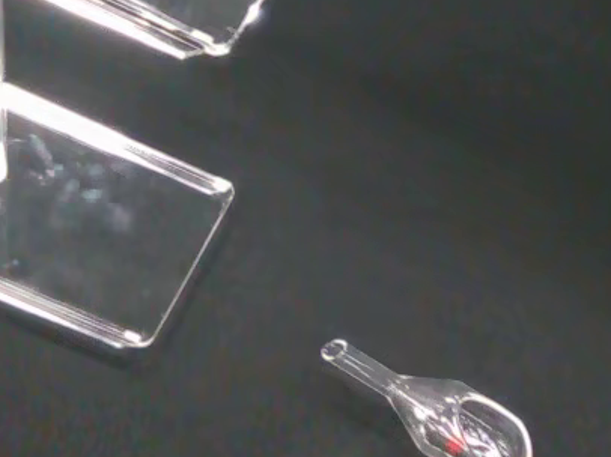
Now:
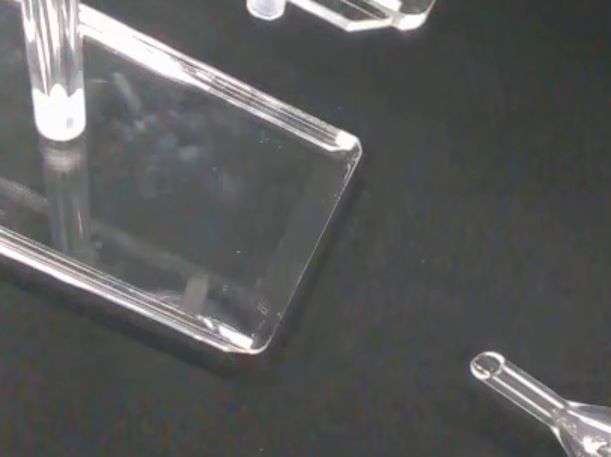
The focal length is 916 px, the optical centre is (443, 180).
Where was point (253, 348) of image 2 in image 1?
[141, 341]
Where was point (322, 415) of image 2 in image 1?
[199, 393]
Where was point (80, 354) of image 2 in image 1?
out of view
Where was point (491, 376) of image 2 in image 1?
[336, 357]
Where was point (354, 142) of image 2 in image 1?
[228, 186]
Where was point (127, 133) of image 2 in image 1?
[40, 179]
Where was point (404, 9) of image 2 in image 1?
[215, 42]
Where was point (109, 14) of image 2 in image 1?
[28, 90]
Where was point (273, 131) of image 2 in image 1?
[160, 178]
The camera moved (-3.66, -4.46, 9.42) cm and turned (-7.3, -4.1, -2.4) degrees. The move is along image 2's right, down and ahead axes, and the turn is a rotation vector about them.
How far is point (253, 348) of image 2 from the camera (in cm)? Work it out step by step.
Same point in image 1: (141, 341)
Lens distortion: small
With the camera's turn undone = (141, 341) rotated by (7.3, 4.1, 2.4) degrees = (212, 210)
Shift in y = 210 − 348 = -138 px
Pixels from centre = 210 − 180 = 30 px
Depth = (focal length × move down − pixels from centre × move ahead) ÷ shift = (916 × (-4.46) − 30 × 9.42) ÷ (-138) = (-4085.36 − 282.6) ÷ (-138) = -4367.96 ÷ (-138) = 31.7 cm
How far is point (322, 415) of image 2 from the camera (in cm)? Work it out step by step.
Same point in image 1: (199, 393)
Lens distortion: small
With the camera's turn undone = (199, 393) rotated by (7.3, 4.1, 2.4) degrees = (266, 262)
Shift in y = 262 − 415 = -153 px
Pixels from centre = 262 − 180 = 82 px
Depth = (focal length × move down − pixels from centre × move ahead) ÷ shift = (916 × (-4.46) − 82 × 9.42) ÷ (-153) = (-4085.36 − 772.44) ÷ (-153) = -4857.8 ÷ (-153) = 31.8 cm
